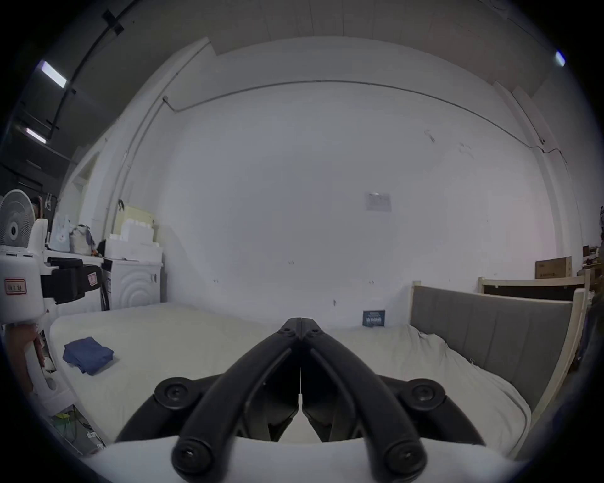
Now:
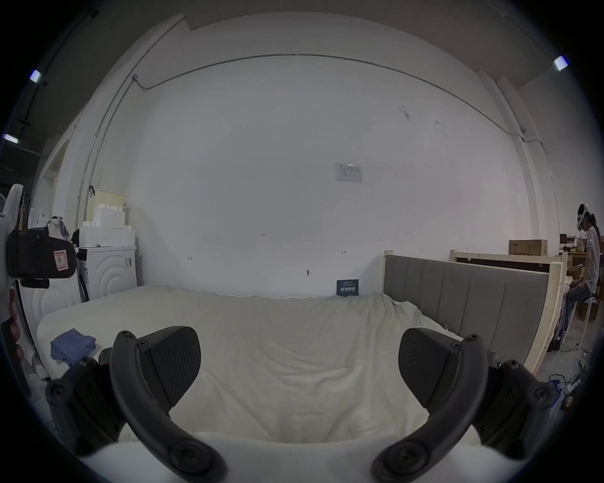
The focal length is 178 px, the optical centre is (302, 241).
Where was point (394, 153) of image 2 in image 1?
[421, 180]
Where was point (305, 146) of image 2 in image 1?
[333, 174]
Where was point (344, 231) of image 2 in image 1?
[372, 261]
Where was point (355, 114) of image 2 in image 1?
[382, 140]
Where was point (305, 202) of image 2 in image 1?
[333, 231]
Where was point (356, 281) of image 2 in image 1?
[382, 312]
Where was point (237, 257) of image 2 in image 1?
[264, 283]
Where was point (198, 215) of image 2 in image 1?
[226, 239]
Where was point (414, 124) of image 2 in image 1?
[439, 147]
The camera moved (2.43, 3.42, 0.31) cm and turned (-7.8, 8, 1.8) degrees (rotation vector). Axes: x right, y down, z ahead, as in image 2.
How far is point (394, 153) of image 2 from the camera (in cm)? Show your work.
In image 1: (421, 180)
Lens distortion: too large to triangulate
Depth by eye ≈ 138.2 cm
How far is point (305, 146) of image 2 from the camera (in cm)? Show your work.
In image 1: (333, 174)
Lens distortion: too large to triangulate
Depth by eye ≈ 134.6 cm
